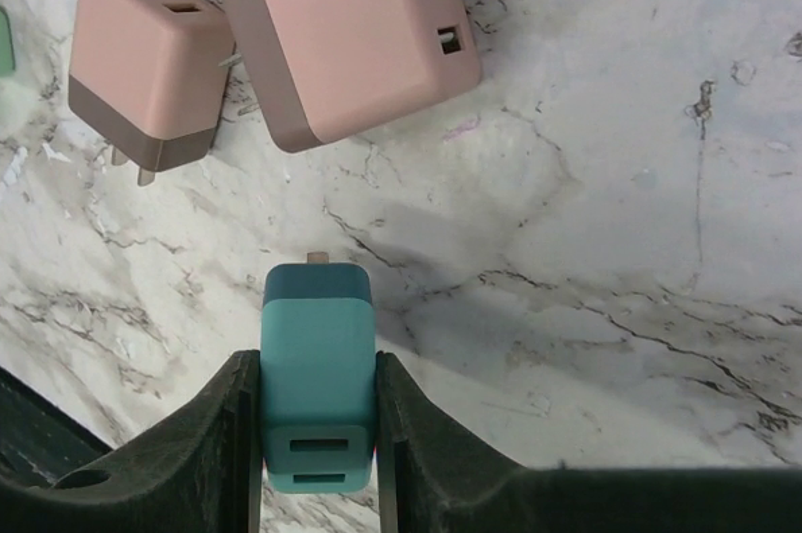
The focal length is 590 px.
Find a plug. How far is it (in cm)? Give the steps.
Pixel: (317, 334)
Endpoints: (318, 263), (318, 493)
Size in pixels = 493 - 263 = 230 px
Actual size ≈ 5.7 cm
Depth = focal length × actual size / size in pixels = 590 × 5.7 / 230 = 14.6 cm
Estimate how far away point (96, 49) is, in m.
0.161
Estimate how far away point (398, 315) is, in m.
0.175
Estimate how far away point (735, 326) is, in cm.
12.4
